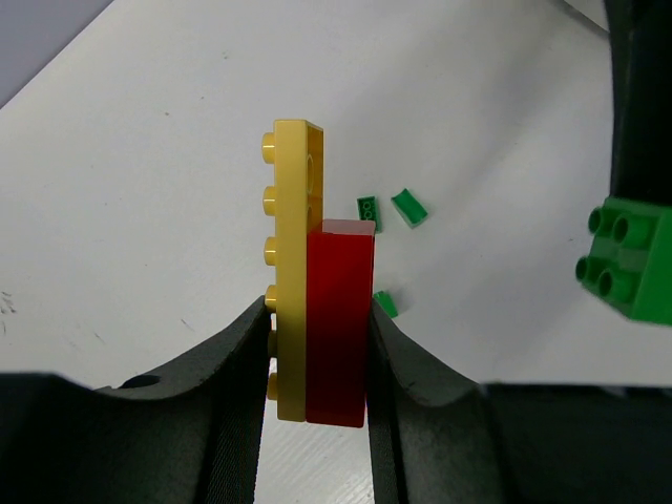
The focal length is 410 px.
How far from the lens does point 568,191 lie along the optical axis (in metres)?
0.35

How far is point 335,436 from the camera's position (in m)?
0.34

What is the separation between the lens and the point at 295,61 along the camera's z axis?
1.306ft

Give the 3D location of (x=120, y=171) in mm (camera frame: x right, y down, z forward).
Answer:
(-213, -82, 405)

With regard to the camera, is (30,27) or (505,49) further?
(30,27)

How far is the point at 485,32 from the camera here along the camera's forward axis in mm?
378

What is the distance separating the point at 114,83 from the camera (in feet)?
1.38

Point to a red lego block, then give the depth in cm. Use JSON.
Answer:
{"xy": [338, 316], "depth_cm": 12.6}

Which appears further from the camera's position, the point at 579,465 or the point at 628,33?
the point at 628,33

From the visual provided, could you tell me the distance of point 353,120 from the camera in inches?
15.02

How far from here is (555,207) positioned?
0.35m

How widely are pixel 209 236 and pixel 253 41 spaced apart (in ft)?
0.66

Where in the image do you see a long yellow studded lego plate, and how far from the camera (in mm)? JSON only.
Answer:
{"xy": [292, 210], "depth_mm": 121}

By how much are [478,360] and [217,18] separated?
0.41 meters

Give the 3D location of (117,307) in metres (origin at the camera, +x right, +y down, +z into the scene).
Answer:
(-0.205, 0.050, 0.385)

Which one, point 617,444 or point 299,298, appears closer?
point 617,444

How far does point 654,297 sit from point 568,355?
0.25 m

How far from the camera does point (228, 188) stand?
38.8 centimetres

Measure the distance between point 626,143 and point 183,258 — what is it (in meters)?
0.35
